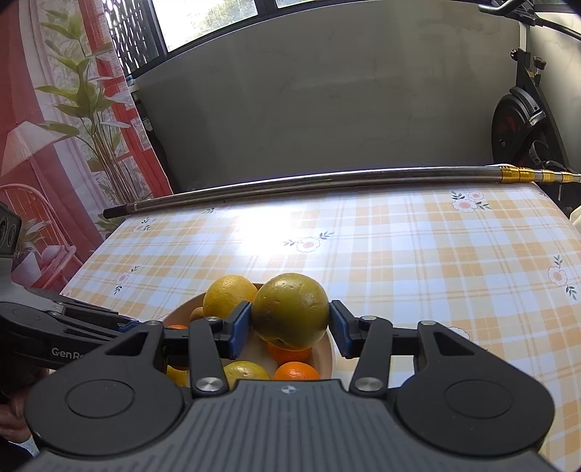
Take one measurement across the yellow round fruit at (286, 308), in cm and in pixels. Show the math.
True span ≈ 3.6 cm
Opposite edges: (255, 296), (327, 326)
Span in pixels = √((327 − 255)² + (326 − 296)²) = 78 px
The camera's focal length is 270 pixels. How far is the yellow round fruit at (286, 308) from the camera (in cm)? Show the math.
Depth = focal length × true span / span in pixels = 270 × 3.6 / 78 = 12.5 cm
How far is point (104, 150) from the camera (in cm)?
79.4
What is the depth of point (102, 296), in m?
0.375
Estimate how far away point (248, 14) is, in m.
1.125
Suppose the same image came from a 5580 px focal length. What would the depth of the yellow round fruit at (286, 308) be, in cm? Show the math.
Depth = focal length × true span / span in pixels = 5580 × 3.6 / 78 = 257.5 cm
